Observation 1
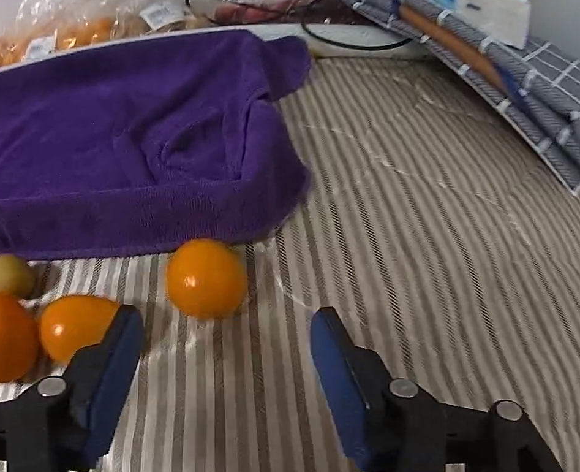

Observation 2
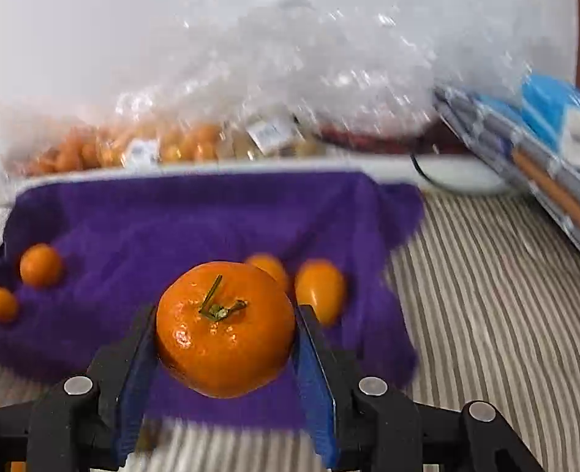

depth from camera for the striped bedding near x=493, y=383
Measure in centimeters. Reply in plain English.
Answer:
The striped bedding near x=493, y=383 lies at roughly 19.5 cm from the camera.
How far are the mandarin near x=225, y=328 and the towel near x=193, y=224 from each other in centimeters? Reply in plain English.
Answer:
The segment joining the mandarin near x=225, y=328 and the towel near x=193, y=224 has a length of 24.5 cm.
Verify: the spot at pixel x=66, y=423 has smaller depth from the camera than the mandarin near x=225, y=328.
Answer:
yes
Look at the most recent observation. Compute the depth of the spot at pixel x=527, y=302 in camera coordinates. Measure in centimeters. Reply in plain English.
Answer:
Relative to the camera, the spot at pixel x=527, y=302 sits at a depth of 23.7 cm.
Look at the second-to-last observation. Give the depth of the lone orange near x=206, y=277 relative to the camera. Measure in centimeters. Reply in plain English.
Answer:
Looking through the camera, the lone orange near x=206, y=277 is about 14.8 cm away.
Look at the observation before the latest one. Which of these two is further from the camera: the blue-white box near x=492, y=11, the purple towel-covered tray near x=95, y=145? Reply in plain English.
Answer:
Between the blue-white box near x=492, y=11 and the purple towel-covered tray near x=95, y=145, the one lying at greater depth is the blue-white box.
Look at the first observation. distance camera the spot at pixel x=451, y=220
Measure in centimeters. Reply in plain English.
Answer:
The spot at pixel x=451, y=220 has a depth from the camera of 20.3 cm.
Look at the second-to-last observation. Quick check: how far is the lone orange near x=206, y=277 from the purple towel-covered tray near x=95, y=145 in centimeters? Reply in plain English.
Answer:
Measured point to point, the lone orange near x=206, y=277 and the purple towel-covered tray near x=95, y=145 are 15.6 cm apart.
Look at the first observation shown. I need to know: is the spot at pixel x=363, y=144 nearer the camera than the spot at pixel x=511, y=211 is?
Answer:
no
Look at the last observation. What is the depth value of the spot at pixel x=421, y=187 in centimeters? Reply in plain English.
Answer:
The spot at pixel x=421, y=187 sits 33.2 cm from the camera.
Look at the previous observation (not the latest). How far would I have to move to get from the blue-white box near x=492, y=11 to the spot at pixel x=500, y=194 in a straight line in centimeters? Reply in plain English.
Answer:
A straight line from the blue-white box near x=492, y=11 to the spot at pixel x=500, y=194 would be 21.4 cm long.
